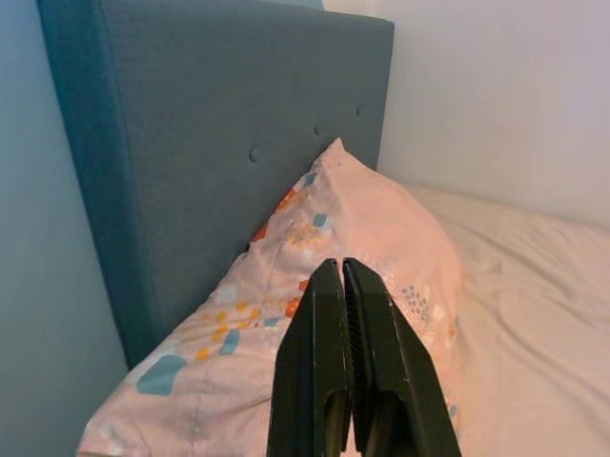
[INFO] measured depth of the spot at pixel x=380, y=123: 43.3 inches
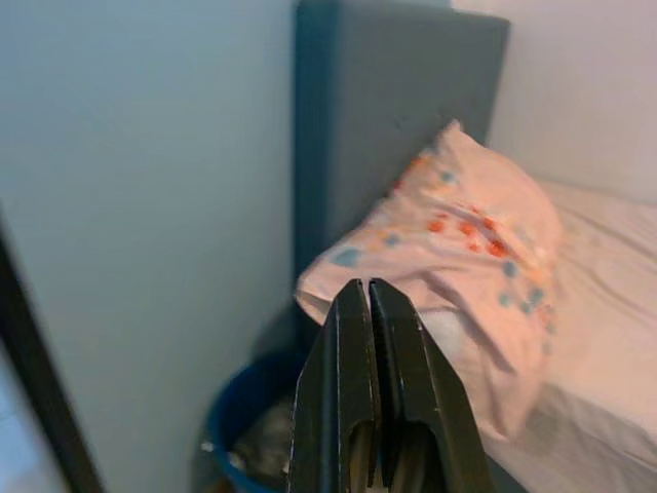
[INFO] measured depth of the spot at pixel x=390, y=249: 24.9 inches
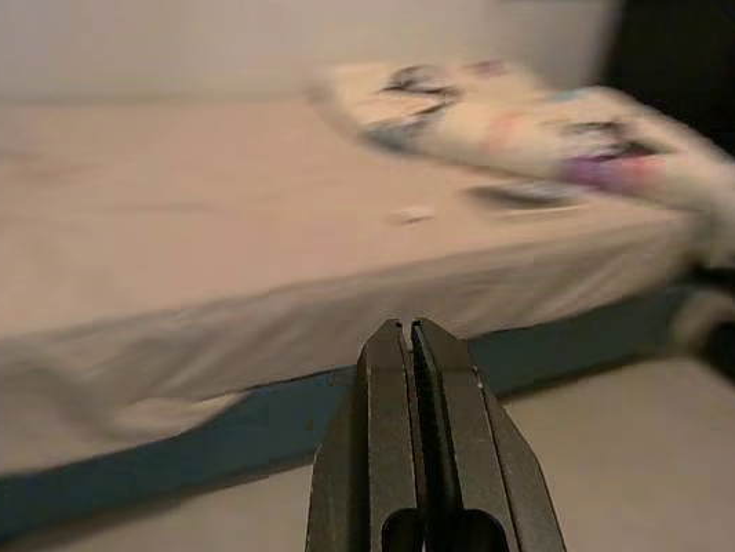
[INFO] measured depth of the spot at pixel x=359, y=387: 3.5 inches
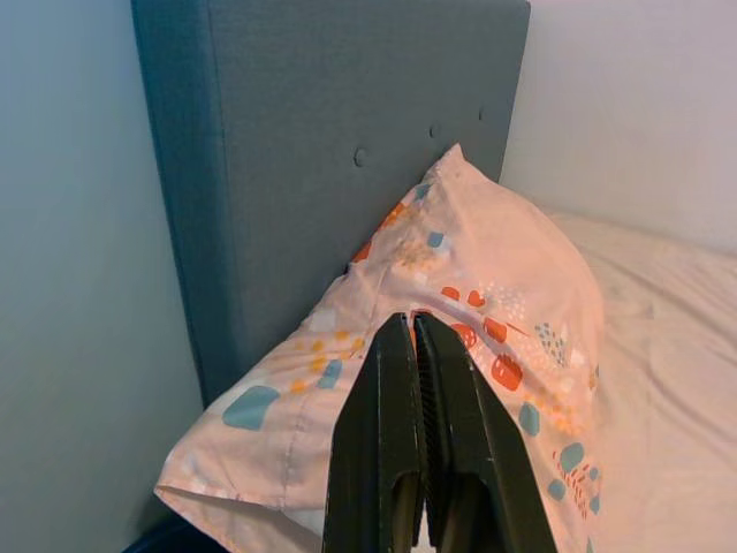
[INFO] measured depth of the spot at pixel x=260, y=274: 18.7 inches
